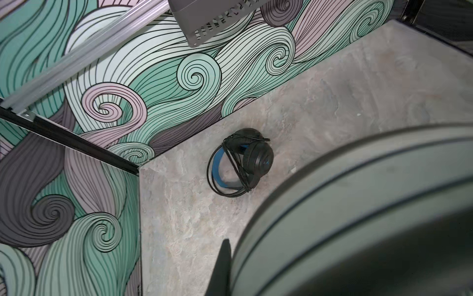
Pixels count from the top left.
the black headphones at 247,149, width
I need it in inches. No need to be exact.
~9 inches.
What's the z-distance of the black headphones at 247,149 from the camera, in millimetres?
~462 millimetres.
